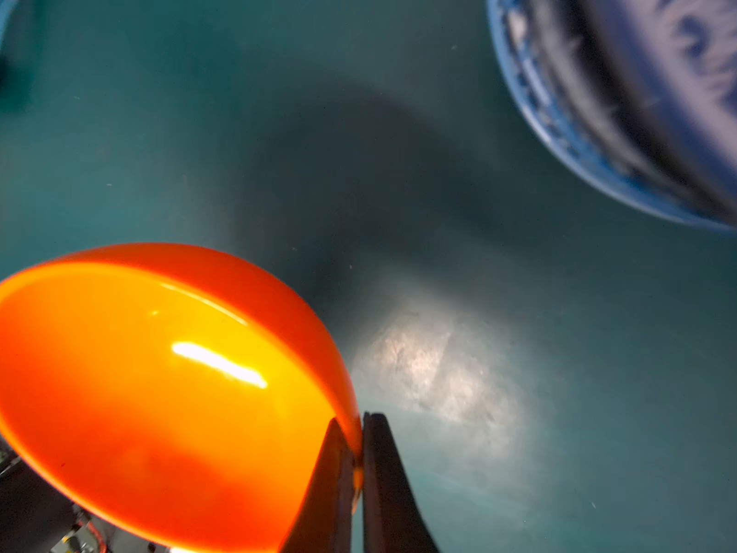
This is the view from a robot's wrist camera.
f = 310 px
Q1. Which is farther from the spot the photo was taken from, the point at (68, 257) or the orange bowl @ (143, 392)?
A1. the orange bowl @ (143, 392)

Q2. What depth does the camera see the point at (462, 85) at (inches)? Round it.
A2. It's roughly 5 in from the lens.

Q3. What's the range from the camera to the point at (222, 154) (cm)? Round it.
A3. The point at (222, 154) sits about 15 cm away.

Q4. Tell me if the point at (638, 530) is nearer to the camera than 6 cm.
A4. No.

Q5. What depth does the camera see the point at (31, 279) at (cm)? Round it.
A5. The point at (31, 279) sits about 7 cm away.

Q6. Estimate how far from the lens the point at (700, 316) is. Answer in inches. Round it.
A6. 5 in from the camera.

